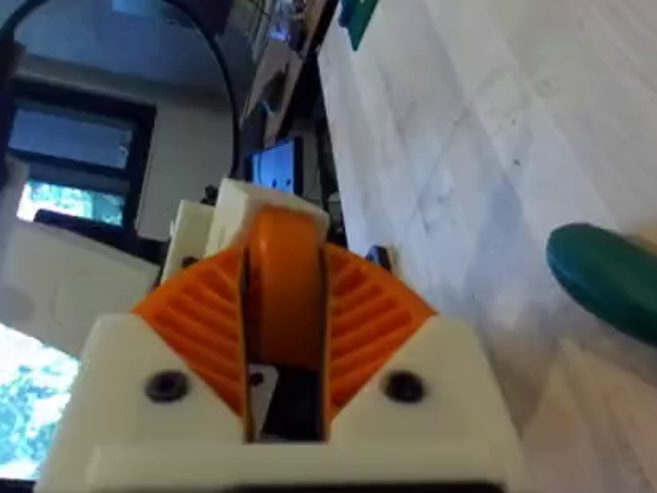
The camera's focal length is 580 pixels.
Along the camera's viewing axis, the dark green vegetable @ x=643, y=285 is 22.8 cm out.
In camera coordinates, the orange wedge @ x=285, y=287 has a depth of 15.1 cm.
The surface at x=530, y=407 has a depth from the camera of 31.1 cm.
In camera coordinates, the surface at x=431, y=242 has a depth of 43.9 cm.
